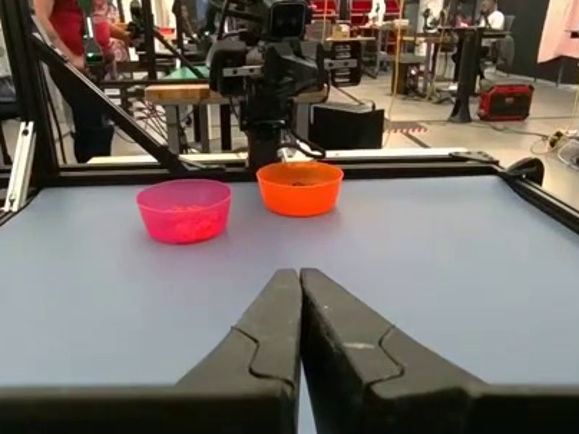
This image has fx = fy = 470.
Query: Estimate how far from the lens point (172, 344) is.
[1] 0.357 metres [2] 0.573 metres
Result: 1
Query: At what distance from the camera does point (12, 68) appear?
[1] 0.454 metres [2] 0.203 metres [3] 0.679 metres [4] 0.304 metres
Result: 3
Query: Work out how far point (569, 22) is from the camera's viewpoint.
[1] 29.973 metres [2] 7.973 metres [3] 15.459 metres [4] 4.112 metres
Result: 4
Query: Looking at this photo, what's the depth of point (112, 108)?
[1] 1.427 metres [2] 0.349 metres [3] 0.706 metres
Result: 3
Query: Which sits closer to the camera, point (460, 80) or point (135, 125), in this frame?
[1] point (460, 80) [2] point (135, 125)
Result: 2
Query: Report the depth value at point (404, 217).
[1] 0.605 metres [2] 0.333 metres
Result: 1
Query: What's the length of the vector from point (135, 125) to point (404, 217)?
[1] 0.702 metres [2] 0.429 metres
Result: 2
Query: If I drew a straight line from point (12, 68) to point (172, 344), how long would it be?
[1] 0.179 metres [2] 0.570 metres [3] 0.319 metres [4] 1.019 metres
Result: 2
